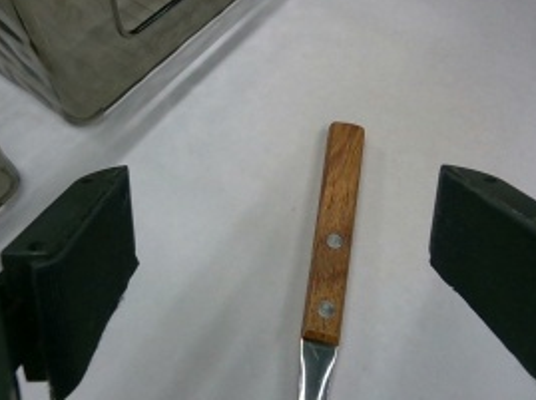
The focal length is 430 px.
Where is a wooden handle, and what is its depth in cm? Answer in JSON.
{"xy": [343, 150], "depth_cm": 19.1}
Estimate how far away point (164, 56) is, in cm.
22.2
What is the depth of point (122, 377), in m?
0.148
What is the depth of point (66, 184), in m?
0.186
